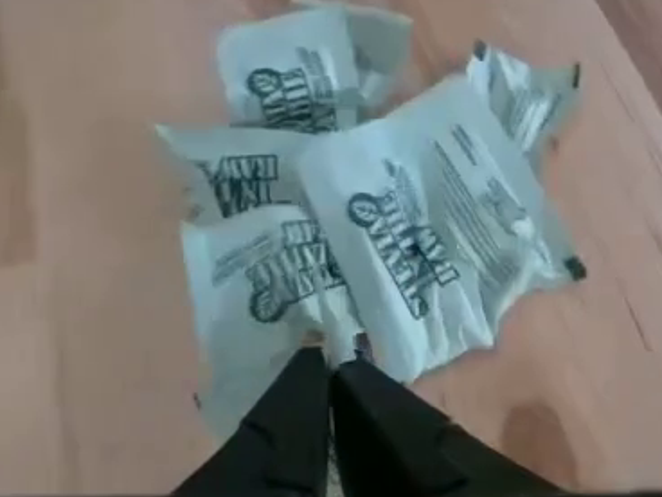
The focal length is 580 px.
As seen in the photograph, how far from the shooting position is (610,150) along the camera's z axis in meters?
0.16

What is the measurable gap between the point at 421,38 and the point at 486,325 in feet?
0.31

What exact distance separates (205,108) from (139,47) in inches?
1.56

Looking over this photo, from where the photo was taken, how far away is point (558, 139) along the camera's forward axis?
6.57 inches

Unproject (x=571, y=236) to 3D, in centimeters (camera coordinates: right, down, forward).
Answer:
(6.1, -0.3, 15.4)

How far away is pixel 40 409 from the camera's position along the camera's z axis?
0.15 meters

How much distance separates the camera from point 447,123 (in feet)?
0.51

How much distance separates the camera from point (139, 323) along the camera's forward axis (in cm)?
15.5

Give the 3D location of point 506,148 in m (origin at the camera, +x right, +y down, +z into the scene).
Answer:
(0.045, -0.026, 0.157)

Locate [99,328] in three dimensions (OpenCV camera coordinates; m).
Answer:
(-0.065, 0.022, 0.156)

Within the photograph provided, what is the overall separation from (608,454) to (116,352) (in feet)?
0.41

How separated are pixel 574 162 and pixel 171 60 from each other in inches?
5.12

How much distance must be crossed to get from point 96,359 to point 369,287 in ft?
0.26

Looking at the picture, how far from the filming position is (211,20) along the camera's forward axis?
0.20m

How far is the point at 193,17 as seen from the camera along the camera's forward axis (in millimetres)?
201

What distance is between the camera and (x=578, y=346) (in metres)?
0.14

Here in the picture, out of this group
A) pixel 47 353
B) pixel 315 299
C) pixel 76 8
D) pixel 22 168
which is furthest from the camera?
pixel 76 8

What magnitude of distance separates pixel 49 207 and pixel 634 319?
166 mm

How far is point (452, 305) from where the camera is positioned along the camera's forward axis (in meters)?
0.14

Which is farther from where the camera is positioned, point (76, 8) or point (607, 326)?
point (76, 8)

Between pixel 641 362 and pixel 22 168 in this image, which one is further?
pixel 22 168

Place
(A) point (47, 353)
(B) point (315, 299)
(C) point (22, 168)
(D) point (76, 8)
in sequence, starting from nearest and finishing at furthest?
(B) point (315, 299) → (A) point (47, 353) → (C) point (22, 168) → (D) point (76, 8)
